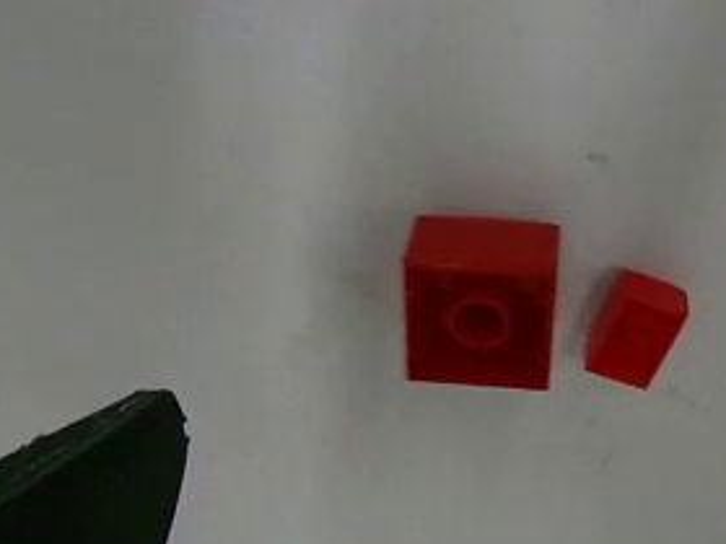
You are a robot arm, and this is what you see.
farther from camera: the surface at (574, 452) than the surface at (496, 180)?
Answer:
Yes
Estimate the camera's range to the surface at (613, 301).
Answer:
22.1 centimeters
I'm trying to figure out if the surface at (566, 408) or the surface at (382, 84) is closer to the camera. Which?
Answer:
The surface at (382, 84)
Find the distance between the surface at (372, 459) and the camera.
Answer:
26.9 centimeters
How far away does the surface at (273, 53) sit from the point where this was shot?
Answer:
21.0 centimeters
